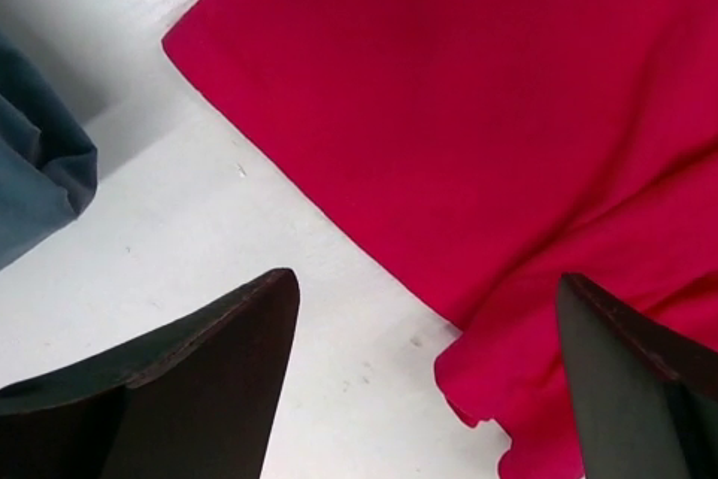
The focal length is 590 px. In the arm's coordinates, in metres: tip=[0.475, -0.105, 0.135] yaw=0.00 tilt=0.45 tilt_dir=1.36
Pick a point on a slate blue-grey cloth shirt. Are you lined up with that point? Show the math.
Slate blue-grey cloth shirt: pixel (21, 176)
Spot straight below the gripper: (411, 149)
Offset right in the image: about -0.117 m
Offset up in the image: about 0.017 m (measured parallel to the ground, though from here the point appears below the landing spot)
Image right, in the arm's axes = (cos(yaw), sin(yaw)) = (cos(0.00), sin(0.00)) = (1.000, 0.000)
Image up, in the arm's axes = (-sin(yaw), cos(yaw)) = (0.000, 1.000)
Move = offset right * image right + offset up * image up = -0.117 * (1.000, 0.000) + 0.017 * (0.000, 1.000) = (-0.117, 0.017) m
New position = tip + move = (0.475, -0.105) + (-0.117, 0.017) = (0.358, -0.088) m
Length of the move = sqrt((-0.117)^2 + 0.017^2) = 0.118 m
Lined up (within 0.02 m)? 0.118 >= 0.02, so no
